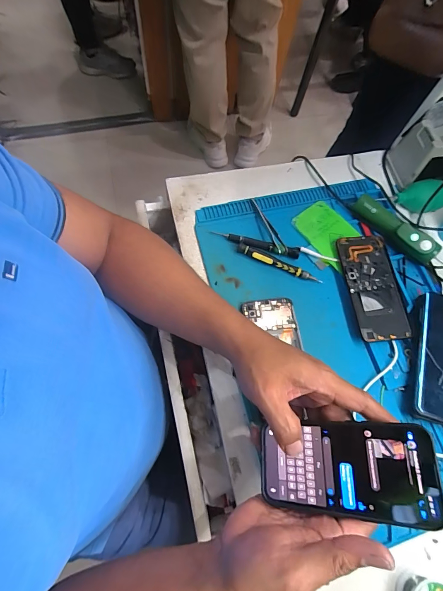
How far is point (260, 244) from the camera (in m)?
0.46
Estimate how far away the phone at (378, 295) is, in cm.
45.0
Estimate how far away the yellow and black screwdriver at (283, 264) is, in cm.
45.5
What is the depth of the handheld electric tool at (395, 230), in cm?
47.0
